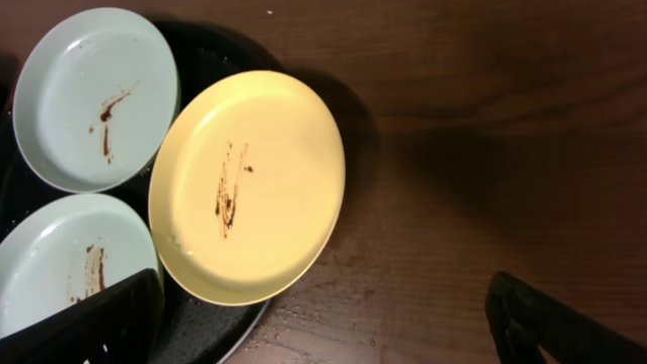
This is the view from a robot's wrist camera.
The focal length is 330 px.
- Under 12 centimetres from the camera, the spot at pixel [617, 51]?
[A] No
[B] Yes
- A
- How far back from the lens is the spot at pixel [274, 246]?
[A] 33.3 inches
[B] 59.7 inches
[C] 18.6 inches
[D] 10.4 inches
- D
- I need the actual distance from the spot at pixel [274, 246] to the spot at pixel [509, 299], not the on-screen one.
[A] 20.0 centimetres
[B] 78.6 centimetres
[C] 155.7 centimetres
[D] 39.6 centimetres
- A
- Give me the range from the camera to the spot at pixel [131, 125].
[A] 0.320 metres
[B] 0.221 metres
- A
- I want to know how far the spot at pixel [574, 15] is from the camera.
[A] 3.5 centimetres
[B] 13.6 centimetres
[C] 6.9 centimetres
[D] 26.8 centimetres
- D
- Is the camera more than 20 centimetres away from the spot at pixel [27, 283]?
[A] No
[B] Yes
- B
